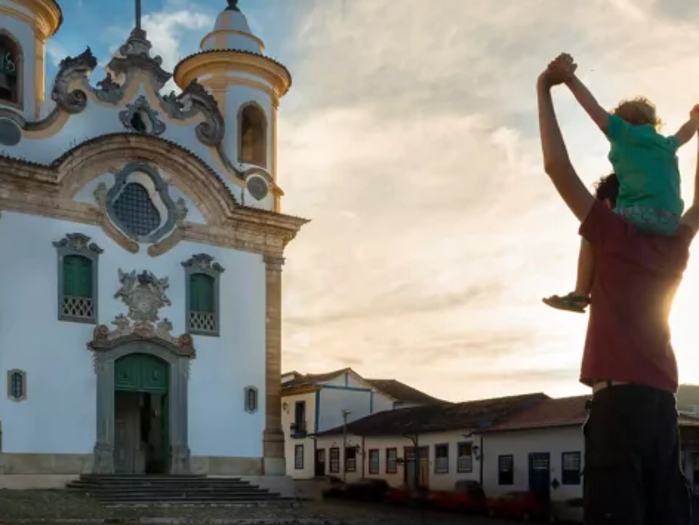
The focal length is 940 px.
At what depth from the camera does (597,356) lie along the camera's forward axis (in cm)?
267

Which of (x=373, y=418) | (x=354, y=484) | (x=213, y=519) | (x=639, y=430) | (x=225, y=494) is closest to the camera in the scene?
(x=639, y=430)

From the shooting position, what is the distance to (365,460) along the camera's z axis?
34.4m

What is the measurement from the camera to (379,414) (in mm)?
36855

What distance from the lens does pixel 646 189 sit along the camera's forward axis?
2.77 m

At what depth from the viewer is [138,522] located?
515 inches

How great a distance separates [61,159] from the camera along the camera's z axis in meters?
20.4

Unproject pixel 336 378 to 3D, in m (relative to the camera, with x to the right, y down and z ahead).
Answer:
(-0.58, 5.23, 42.17)

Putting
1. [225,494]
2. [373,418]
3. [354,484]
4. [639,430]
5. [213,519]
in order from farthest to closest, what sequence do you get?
[373,418] > [354,484] > [225,494] > [213,519] > [639,430]

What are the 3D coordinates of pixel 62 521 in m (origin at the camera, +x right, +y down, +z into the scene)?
(-3.89, 3.51, 12.54)

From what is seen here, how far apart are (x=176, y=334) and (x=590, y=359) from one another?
65.2ft

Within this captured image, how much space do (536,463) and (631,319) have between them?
23.1 m

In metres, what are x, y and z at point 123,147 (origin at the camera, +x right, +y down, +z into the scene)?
(-5.20, -2.64, 21.43)

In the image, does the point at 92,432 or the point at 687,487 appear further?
the point at 92,432

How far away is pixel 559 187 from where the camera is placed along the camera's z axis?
2732 millimetres

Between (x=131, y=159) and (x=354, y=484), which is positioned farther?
(x=354, y=484)

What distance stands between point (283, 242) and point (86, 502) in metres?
9.38

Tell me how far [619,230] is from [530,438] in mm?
23395

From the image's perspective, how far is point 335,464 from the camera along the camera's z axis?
37.4 m

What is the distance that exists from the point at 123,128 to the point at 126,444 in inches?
294

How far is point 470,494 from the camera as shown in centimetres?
2322

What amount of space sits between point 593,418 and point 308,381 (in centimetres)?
4077

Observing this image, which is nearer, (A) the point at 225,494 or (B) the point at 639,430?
(B) the point at 639,430
